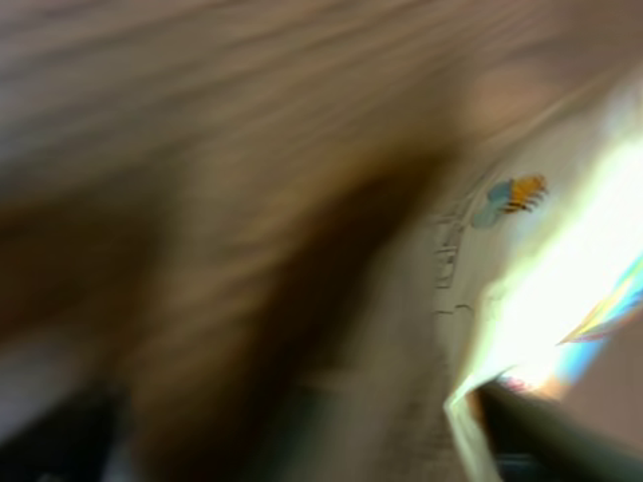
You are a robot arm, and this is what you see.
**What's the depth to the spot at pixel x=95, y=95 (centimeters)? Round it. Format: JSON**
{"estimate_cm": 11}

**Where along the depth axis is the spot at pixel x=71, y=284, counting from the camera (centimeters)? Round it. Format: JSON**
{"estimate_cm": 11}

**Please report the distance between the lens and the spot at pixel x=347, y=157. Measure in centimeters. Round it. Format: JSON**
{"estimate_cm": 16}

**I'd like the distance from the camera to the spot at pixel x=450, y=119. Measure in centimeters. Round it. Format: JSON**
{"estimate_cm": 20}

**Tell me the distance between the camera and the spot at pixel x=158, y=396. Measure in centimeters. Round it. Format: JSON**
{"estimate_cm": 13}

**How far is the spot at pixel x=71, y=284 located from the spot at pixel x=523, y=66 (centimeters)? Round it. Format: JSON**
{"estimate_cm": 24}

